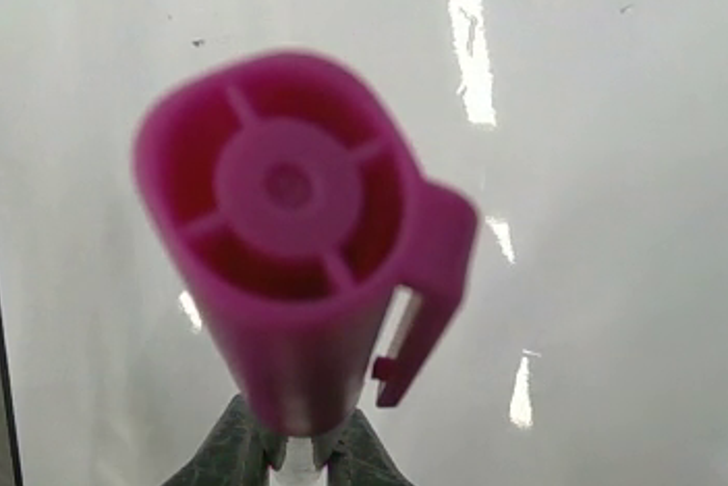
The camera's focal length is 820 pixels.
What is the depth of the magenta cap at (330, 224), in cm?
5.1
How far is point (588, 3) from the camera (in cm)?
19.5
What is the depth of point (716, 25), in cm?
17.9
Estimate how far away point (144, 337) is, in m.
0.325
